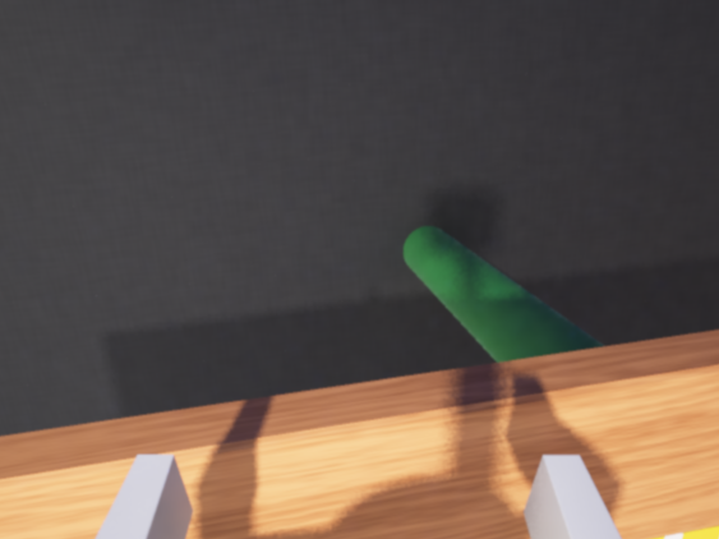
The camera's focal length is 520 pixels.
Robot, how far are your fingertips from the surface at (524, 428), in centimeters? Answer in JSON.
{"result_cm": 9.5}

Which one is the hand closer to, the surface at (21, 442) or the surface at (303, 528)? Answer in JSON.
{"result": "surface at (303, 528)"}

